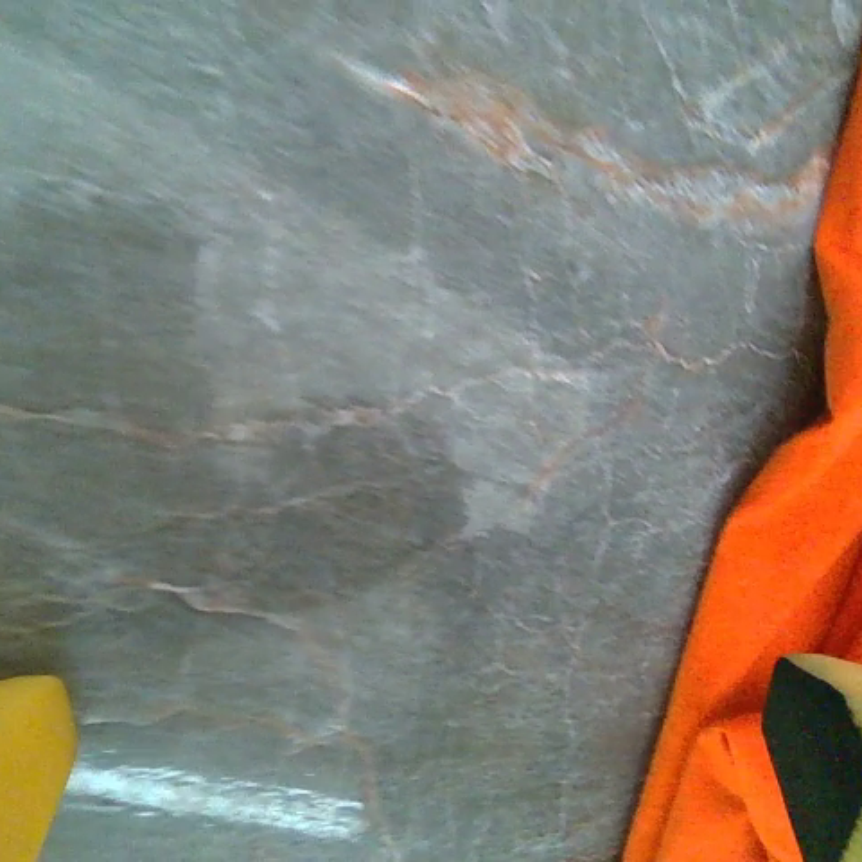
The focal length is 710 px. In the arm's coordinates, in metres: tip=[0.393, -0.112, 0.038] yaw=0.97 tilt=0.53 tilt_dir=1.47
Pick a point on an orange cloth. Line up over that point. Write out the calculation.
Orange cloth: pixel (852, 555)
Where the gripper would land: (348, 619)
Error right in the picture ≈ 0.112 m
Error up in the picture ≈ -0.007 m, ignoring height (the point only appears above the landing spot because of the viewpoint)
Picture right, in the arm's axes = (cos(yaw), sin(yaw)) = (cos(0.97), sin(0.97)) = (0.565, 0.825)
Picture up, in the arm's axes = (-sin(yaw), cos(yaw)) = (-0.825, 0.565)
Move = error right * picture right + error up * picture up = 0.112 * (0.565, 0.825) + (-0.007) * (-0.825, 0.565) = (0.069, 0.088) m
Goal = tip + move = (0.393, -0.112) + (0.069, 0.088) = (0.462, -0.024) m
Length of the move = sqrt(0.069^2 + 0.088^2) = 0.112 m
Already lined up (within 0.02 m)? 0.112 >= 0.02, so no
